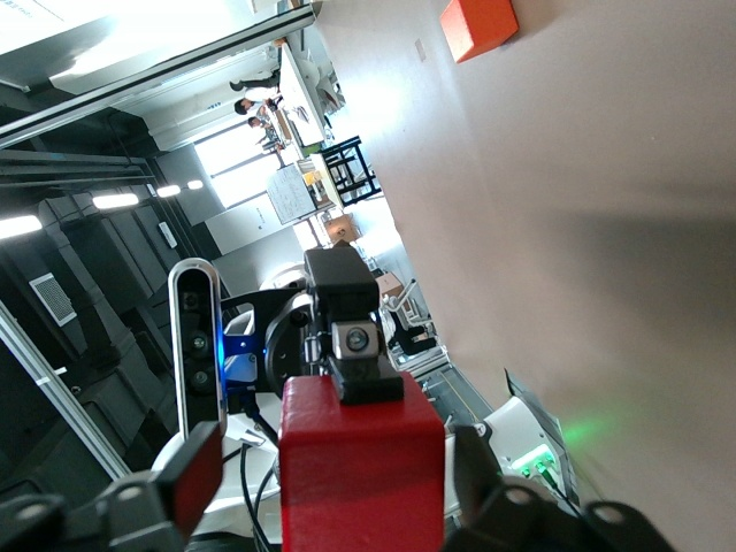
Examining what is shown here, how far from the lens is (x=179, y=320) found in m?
0.255

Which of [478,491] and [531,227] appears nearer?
[478,491]

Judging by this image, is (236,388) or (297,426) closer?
(297,426)

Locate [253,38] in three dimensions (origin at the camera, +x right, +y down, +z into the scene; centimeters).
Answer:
(-35.4, -72.3, 133.5)

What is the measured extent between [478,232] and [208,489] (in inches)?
25.67

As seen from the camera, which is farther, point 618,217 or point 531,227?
point 531,227

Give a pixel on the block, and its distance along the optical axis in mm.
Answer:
(360, 477), 138 mm

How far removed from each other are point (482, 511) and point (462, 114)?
578 millimetres

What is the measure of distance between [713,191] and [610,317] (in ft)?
0.673

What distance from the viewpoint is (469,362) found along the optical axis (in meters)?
1.179

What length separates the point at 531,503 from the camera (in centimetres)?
10.5

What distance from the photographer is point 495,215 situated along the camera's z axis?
641 millimetres

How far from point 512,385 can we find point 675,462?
1.461 feet

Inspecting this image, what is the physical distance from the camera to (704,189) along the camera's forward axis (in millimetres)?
296

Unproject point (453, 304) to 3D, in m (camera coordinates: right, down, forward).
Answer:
(0.203, 0.065, 1.094)

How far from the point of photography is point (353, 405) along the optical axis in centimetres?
15.1

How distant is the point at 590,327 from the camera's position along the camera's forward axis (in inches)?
20.26

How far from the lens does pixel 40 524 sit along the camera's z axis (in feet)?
0.319
